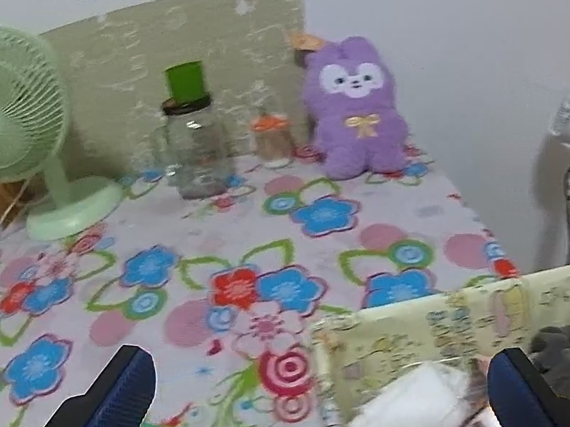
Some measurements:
Carrying the grey sock at 563,360 to the purple plush bunny at 356,106 means a horizontal move to the left in the frame.
Pushing the purple plush bunny at 356,106 to the grey sock at 563,360 moves it, in depth from the camera, closer
In image terms, the vertical direction the purple plush bunny at 356,106 must move to reach the grey sock at 563,360 is down.
